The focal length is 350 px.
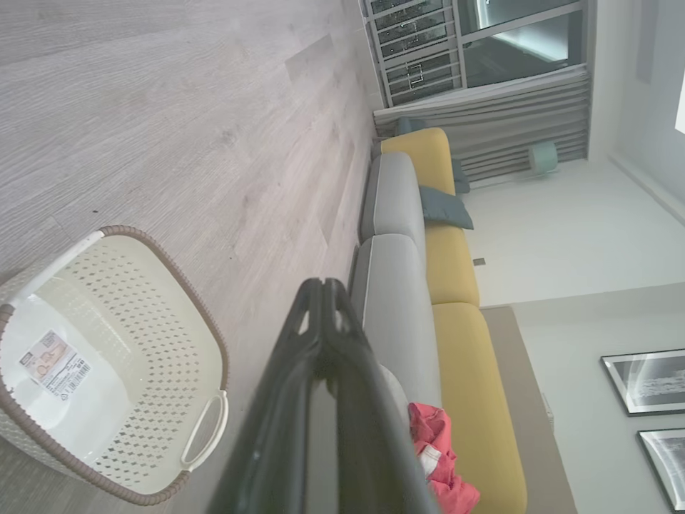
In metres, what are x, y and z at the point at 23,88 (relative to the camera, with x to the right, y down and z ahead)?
(-0.442, -0.234, 0.443)

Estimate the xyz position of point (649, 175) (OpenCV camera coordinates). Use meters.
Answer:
(3.047, -0.803, 3.414)

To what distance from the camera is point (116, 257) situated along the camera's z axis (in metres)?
0.436

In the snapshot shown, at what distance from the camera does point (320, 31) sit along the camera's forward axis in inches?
84.84

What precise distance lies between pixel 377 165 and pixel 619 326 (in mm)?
2234

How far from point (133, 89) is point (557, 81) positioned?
4.095m

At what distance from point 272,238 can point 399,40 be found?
3655mm

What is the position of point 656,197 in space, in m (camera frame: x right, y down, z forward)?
(2.893, -0.549, 3.181)

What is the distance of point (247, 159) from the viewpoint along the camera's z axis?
101.4 cm

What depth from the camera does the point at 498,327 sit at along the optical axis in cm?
259.8

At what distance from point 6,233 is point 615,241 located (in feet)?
12.161

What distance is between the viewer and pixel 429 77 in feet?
13.001

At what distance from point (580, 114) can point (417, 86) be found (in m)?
1.744

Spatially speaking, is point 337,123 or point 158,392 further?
point 337,123

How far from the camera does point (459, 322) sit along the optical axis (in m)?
2.213

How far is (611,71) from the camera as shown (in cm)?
337.0

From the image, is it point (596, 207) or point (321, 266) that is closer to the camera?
point (321, 266)

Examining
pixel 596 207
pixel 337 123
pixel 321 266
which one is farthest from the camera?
pixel 596 207

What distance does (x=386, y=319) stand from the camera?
1514 mm

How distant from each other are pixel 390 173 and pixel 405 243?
933mm

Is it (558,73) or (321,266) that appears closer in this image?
(321,266)

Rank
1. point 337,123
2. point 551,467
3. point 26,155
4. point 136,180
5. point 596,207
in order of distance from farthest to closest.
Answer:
1. point 596,207
2. point 337,123
3. point 551,467
4. point 136,180
5. point 26,155

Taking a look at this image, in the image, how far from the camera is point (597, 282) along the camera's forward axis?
267.1 cm
